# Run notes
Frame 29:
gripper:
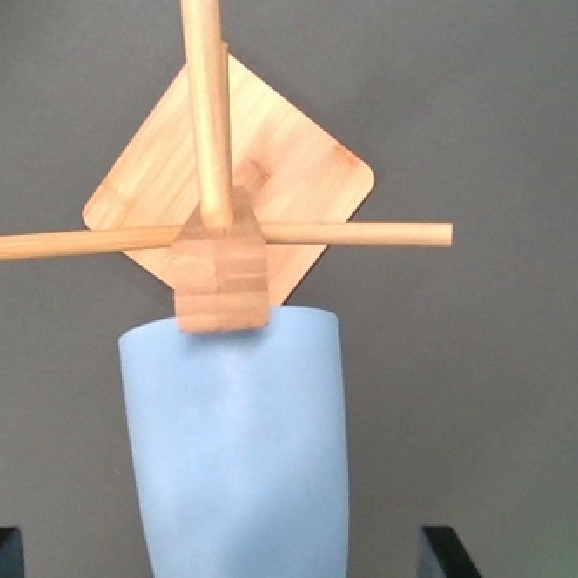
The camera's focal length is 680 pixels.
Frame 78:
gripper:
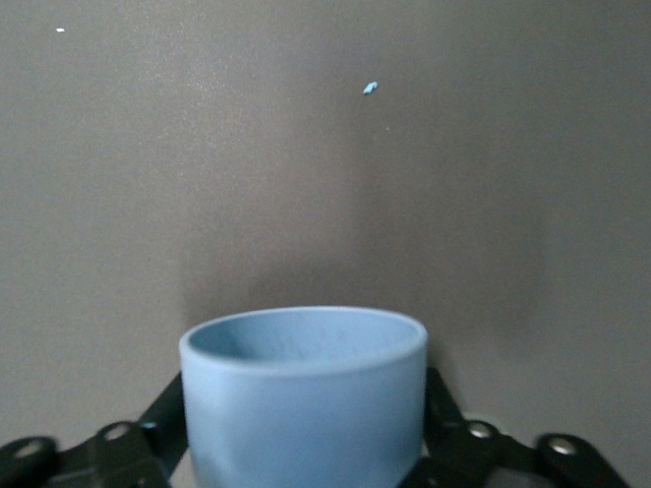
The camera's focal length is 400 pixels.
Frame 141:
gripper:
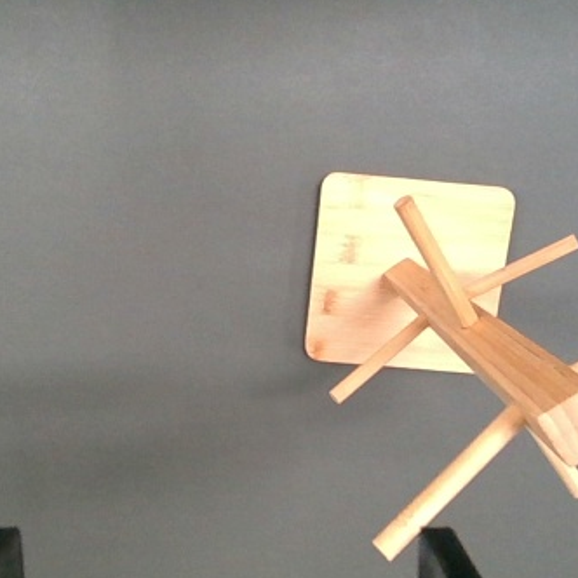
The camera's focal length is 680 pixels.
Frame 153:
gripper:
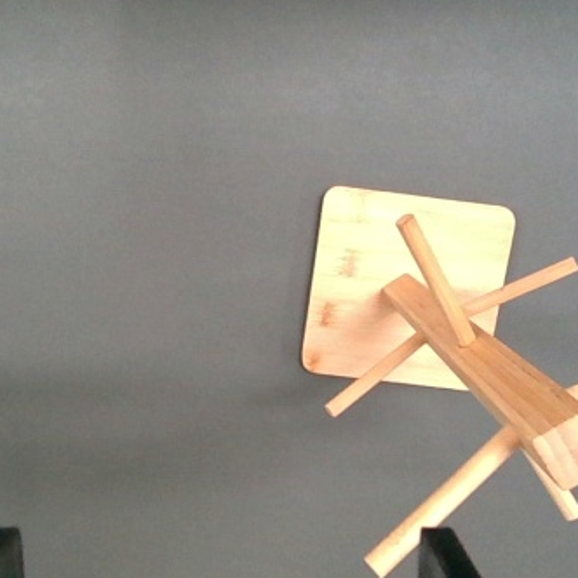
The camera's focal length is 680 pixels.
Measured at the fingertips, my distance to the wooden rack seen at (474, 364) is 22 centimetres.
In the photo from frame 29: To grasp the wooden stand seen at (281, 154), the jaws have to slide right.
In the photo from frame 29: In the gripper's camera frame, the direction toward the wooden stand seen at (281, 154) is up.
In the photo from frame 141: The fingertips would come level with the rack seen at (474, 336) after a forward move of 18 centimetres.
